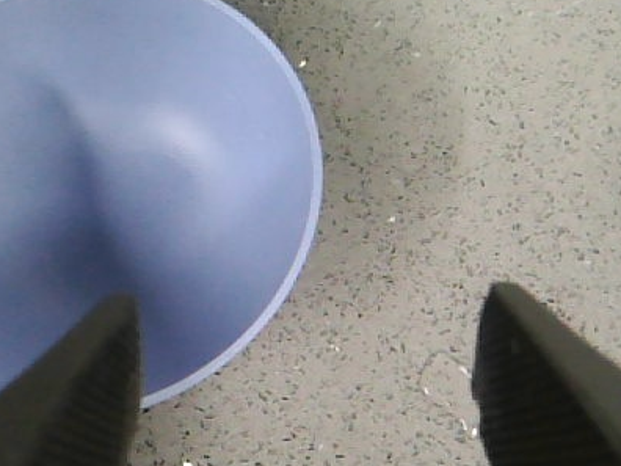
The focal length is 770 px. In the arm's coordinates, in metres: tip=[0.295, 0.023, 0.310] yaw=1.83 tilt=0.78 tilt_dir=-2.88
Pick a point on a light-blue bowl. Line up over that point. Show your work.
Light-blue bowl: at (44, 201)
Where the gripper would land: (322, 427)
Error right in the picture: about -0.106 m
Error up in the picture: about 0.086 m
Picture right, in the arm's axes = (cos(yaw), sin(yaw)) = (cos(1.83), sin(1.83)) = (-0.256, 0.967)
Picture up, in the arm's axes = (-sin(yaw), cos(yaw)) = (-0.967, -0.256)
Move = error right * picture right + error up * picture up = -0.106 * (-0.256, 0.967) + 0.086 * (-0.967, -0.256) = (-0.056, -0.125) m
Target = tip + move = (0.295, 0.023) + (-0.056, -0.125) = (0.239, -0.102) m
Length of the move = sqrt((-0.056)^2 + (-0.125)^2) = 0.137 m
Lined up before the move (within 0.02 m)? 0.137 >= 0.02, so no
